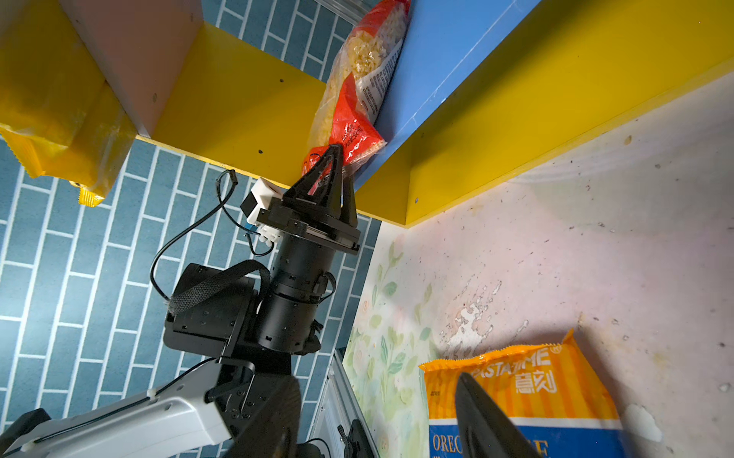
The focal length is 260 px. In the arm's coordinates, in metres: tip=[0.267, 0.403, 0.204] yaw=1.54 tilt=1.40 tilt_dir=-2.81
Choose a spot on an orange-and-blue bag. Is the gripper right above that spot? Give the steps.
Orange-and-blue bag: pixel (541, 382)
Where the gripper would land: (643, 419)
Offset right in the image: about -0.034 m
Offset up in the image: about 0.024 m
Image right, in the arm's axes = (cos(yaw), sin(yaw)) = (cos(1.54), sin(1.54)) = (0.031, 1.000)
Image up, in the arm's axes = (-sin(yaw), cos(yaw)) = (-1.000, 0.031)
Move = offset right * image right + offset up * image up = -0.034 * (0.031, 1.000) + 0.024 * (-1.000, 0.031) = (-0.025, -0.033) m
Target = tip + move = (0.267, 0.403) + (-0.025, -0.033) = (0.242, 0.370) m
Distance to move = sqrt((-0.025)^2 + (-0.033)^2) = 0.041 m
Lined up (within 0.02 m)? 0.041 >= 0.02, so no
